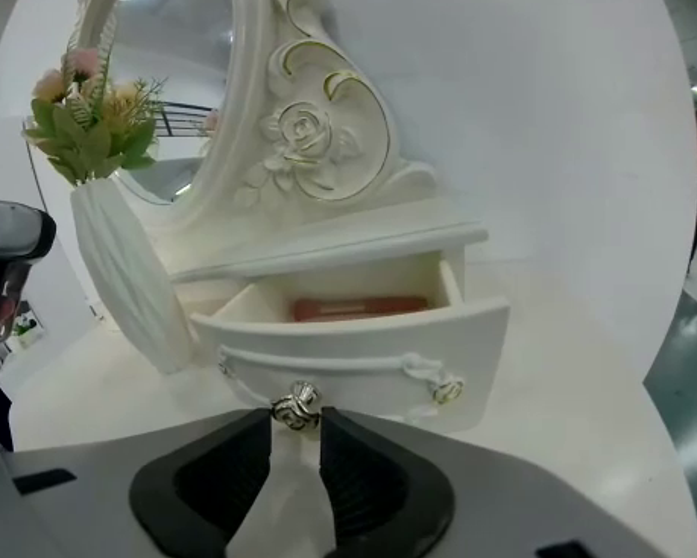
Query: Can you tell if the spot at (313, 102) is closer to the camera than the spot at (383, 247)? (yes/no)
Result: No
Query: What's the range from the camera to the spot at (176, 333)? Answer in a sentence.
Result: The spot at (176, 333) appears at a camera distance of 18.5 cm.
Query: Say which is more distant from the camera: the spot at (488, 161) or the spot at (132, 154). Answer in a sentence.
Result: For the spot at (488, 161) versus the spot at (132, 154), the deeper object is the spot at (488, 161).
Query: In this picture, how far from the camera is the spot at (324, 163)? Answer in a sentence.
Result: Relative to the camera, the spot at (324, 163) sits at a depth of 23.3 cm.
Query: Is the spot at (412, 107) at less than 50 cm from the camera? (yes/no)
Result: Yes
